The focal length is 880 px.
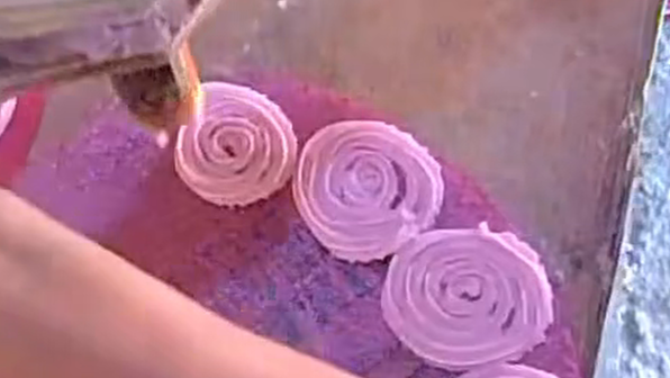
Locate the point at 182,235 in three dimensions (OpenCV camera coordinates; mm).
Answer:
(-82, 25, 478)

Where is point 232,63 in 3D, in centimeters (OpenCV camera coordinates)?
(-5.9, -7.2, 50.6)

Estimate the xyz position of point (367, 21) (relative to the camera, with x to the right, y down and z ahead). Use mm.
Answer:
(19, -97, 513)

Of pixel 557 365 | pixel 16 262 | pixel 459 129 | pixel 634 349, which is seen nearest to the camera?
pixel 16 262

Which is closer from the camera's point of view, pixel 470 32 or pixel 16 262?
pixel 16 262

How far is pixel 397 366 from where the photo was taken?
449 mm

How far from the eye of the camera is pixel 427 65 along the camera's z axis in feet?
1.655

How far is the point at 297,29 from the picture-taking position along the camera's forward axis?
0.513 metres

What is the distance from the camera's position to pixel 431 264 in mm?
455

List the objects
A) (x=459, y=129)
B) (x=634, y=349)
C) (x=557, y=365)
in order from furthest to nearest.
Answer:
(x=634, y=349) → (x=459, y=129) → (x=557, y=365)

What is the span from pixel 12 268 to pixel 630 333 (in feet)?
4.067

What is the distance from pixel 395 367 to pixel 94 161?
19.7 centimetres

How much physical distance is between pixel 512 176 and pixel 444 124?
48 mm

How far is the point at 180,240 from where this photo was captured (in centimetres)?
47.6

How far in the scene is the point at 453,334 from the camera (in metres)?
0.443

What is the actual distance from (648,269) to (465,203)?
1.041m

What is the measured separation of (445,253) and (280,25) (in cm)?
16.8

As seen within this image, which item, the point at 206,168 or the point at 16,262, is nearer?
the point at 16,262

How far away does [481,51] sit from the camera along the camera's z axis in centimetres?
50.6

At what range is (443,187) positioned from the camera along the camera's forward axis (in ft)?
1.540

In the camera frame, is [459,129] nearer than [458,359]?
No

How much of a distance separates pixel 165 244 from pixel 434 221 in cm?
14.4

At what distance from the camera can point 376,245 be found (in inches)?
18.09
